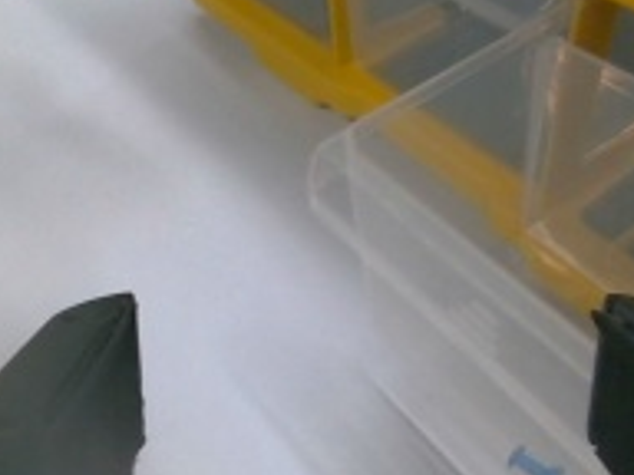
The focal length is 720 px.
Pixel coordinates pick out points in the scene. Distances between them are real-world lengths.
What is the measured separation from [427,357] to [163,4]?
0.304 m

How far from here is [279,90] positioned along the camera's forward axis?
14.15 inches

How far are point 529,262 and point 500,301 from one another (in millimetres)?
128

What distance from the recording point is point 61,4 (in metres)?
0.445

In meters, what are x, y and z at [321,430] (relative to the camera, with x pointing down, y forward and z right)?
(0.063, 0.230, 0.002)

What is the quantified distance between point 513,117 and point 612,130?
27 mm

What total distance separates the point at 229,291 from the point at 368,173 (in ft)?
0.427

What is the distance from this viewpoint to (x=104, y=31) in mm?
417

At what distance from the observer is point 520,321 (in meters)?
0.128

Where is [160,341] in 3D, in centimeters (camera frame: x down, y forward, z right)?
(3.9, 26.2, -5.8)

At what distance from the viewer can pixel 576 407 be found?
12.0 centimetres

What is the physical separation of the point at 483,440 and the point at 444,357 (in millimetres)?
36

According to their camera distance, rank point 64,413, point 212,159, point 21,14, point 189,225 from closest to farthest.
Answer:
point 64,413, point 189,225, point 212,159, point 21,14

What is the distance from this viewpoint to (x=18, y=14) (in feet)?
1.456

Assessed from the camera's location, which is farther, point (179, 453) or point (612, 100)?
point (179, 453)

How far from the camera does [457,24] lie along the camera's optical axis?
0.813 feet

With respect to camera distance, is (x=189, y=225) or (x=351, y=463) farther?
(x=189, y=225)

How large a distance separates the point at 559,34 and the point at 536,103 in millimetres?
19

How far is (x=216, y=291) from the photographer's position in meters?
0.276

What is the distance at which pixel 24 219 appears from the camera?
316 millimetres

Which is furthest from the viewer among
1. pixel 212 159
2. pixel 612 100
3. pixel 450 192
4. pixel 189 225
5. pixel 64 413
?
pixel 212 159

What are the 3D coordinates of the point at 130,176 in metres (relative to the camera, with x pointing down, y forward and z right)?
(-0.027, 0.328, -0.085)

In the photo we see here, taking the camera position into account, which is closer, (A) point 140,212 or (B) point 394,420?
(B) point 394,420
